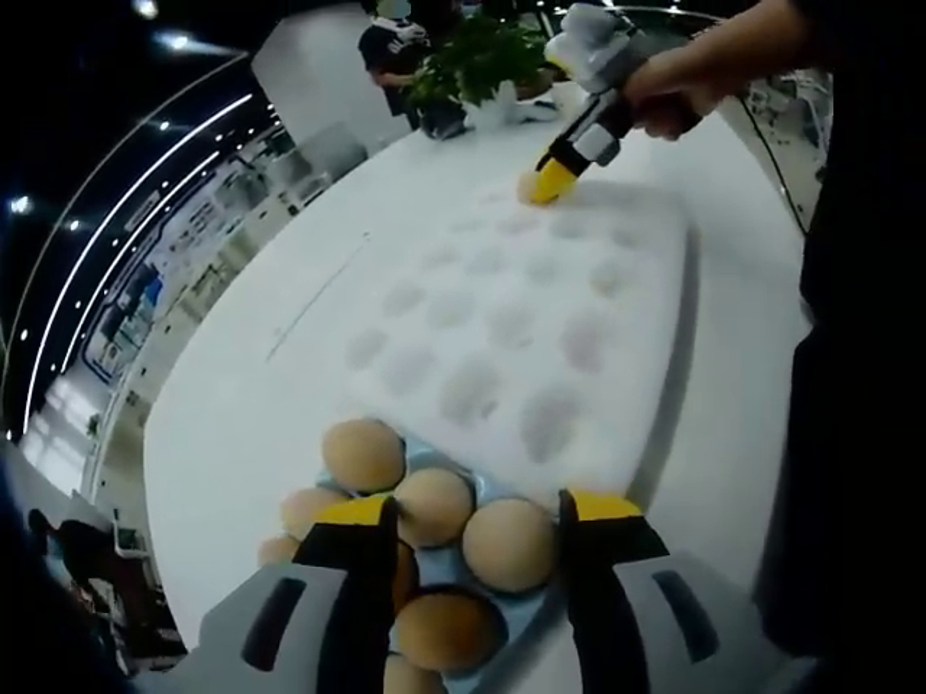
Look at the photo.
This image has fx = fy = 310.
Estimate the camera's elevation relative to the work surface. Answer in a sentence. It's 6.8 inches up.
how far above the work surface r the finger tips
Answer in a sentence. The tips are 2.0 inches up.
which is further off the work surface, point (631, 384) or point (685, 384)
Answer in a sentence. Point (631, 384) is higher.
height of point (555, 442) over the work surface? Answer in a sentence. Its height is 1.3 inches.
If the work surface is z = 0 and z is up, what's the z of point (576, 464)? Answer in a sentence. Its height is 1.3 inches.
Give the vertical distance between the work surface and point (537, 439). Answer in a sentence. Its height is 1.3 inches.
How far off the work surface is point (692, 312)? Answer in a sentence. It's 0.0 inches up.
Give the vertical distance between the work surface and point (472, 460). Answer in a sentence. It's 1.3 inches up.
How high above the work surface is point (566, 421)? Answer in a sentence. Its height is 1.2 inches.
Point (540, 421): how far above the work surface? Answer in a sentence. Its height is 1.3 inches.
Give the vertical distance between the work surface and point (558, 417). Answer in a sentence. It's 1.2 inches up.
